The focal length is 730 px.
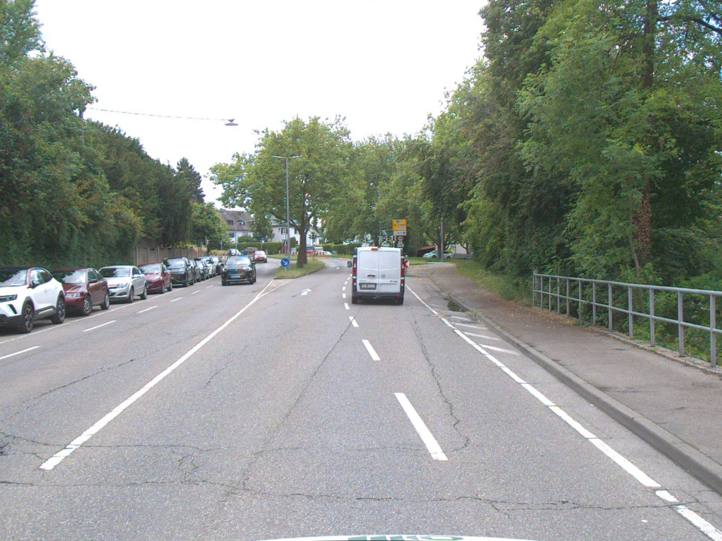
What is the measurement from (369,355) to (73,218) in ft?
64.8

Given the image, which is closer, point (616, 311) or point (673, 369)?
point (673, 369)

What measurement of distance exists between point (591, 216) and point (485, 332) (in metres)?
3.57

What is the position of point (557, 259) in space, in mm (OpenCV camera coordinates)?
(5547, -291, 20437)

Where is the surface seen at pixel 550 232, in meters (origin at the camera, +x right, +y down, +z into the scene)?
(5.72, -1.10, 21.97)

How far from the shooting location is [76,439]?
6400mm

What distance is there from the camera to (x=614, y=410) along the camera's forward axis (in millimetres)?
7729

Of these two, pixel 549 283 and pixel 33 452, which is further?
pixel 549 283

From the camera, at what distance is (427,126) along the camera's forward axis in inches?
1830

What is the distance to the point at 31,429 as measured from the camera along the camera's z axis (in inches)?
270

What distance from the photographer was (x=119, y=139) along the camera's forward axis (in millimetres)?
44225

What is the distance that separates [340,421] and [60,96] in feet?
82.6

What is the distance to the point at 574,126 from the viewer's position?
13945 mm

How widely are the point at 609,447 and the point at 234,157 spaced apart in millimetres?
59558

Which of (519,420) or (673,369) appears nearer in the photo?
(519,420)

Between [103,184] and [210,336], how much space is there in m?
19.9

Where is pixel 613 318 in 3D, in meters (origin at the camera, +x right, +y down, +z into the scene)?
(5.68, 1.04, 16.35)

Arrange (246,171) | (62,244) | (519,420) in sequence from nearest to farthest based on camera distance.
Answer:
(519,420) → (62,244) → (246,171)

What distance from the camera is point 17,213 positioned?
22.2 m

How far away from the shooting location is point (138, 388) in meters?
8.94

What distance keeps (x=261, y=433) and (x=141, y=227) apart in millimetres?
34949

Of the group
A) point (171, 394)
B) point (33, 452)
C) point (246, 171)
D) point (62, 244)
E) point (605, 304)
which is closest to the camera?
point (33, 452)

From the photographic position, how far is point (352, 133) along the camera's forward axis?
214 feet
